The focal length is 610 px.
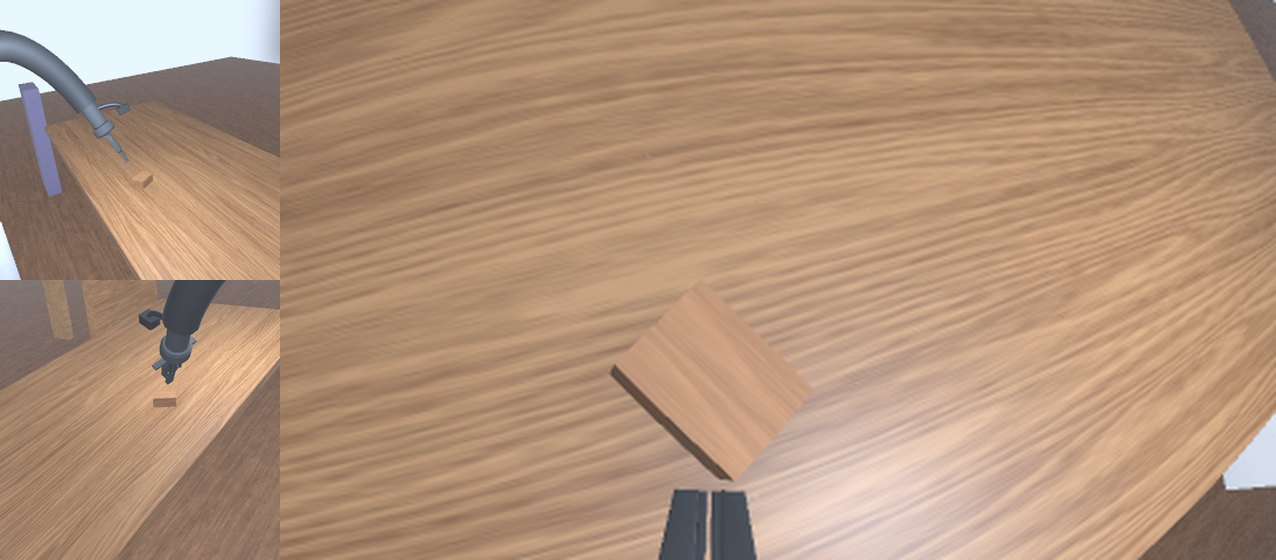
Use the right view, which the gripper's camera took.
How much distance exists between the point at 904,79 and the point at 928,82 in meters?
0.017

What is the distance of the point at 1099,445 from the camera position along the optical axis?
300mm

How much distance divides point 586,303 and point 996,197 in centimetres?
22.3

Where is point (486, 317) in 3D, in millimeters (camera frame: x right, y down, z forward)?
(-113, 15, 217)

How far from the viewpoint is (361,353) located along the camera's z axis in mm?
195

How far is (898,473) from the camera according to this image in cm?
25.6

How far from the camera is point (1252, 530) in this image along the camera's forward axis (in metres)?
1.320

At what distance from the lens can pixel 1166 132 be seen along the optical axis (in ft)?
1.358

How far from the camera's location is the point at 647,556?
0.212 meters

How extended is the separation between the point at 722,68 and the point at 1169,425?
341 mm

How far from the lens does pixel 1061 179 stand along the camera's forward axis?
1.133 ft

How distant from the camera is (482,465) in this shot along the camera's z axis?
0.201 m

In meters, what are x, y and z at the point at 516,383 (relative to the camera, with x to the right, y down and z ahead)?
(-0.099, 0.040, 0.214)

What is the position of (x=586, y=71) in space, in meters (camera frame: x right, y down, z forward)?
(-0.087, -0.098, 0.262)

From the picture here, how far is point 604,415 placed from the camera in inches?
8.75
